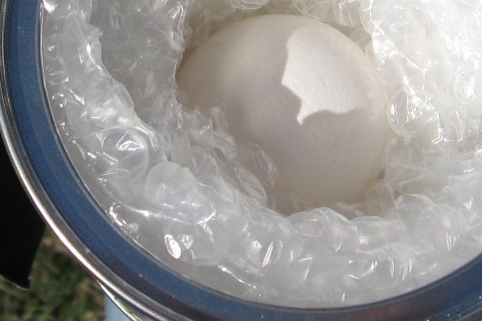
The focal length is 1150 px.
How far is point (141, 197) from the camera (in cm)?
24.3
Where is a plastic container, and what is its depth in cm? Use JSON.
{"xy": [244, 317], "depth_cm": 23.0}
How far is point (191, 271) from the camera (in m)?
0.237
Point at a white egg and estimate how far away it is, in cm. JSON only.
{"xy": [294, 103], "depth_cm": 28.9}
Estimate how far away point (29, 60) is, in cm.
24.2
